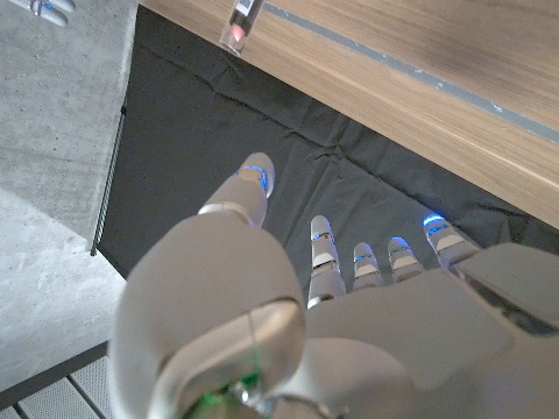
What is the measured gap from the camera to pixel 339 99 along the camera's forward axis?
44.8 centimetres

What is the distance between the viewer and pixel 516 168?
0.938 ft

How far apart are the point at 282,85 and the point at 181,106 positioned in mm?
353

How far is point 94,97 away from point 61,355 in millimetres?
1190

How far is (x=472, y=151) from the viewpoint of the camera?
316 mm

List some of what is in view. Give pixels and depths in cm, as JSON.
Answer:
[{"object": "lipstick", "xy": [241, 23], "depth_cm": 20.6}]

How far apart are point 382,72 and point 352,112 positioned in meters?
0.19

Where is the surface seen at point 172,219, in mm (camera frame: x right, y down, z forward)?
(-360, 34, 906)

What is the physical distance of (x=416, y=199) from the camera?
54.7 cm

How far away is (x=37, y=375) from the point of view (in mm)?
1261

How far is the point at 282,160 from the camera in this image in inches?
26.82

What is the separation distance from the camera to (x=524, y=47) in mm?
147

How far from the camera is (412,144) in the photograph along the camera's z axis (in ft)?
1.43

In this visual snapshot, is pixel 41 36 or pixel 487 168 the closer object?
pixel 487 168

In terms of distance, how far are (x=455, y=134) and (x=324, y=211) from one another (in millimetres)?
369

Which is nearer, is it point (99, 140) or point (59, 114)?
point (59, 114)

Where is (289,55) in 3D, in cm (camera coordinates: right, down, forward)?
(1.7, -21.1, 39.7)

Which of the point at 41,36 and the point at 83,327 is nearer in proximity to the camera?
the point at 41,36
